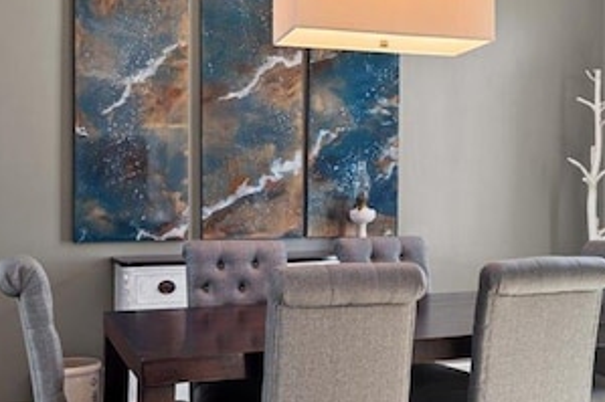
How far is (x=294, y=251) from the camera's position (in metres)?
4.57

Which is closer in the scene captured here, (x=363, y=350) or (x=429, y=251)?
(x=363, y=350)

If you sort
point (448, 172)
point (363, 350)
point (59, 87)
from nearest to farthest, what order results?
point (363, 350), point (59, 87), point (448, 172)

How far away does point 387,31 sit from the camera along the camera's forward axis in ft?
9.51

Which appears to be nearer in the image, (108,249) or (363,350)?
(363,350)

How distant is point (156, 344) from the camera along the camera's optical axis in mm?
2378

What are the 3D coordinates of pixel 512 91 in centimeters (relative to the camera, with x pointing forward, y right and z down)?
(520, 140, -72)

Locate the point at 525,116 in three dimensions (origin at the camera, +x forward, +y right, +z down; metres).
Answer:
(5.23, 1.49, -0.57)

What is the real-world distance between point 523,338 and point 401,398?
420 mm

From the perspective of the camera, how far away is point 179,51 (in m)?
4.38

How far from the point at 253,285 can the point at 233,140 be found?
4.13 ft

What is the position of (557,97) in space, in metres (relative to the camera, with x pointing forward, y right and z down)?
(5.31, 1.73, -0.70)

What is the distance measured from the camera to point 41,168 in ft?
13.8

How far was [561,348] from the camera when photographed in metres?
2.40

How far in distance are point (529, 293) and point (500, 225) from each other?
9.59 ft

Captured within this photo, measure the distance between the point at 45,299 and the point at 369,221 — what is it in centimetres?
264

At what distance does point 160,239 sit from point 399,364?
94.4 inches

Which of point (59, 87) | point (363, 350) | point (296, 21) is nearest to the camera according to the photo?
point (363, 350)

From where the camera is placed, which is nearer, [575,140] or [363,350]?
[363,350]

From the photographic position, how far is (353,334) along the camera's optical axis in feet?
6.99

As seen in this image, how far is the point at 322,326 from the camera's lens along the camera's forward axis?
210 centimetres

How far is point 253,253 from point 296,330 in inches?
55.1

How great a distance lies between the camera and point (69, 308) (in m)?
4.26
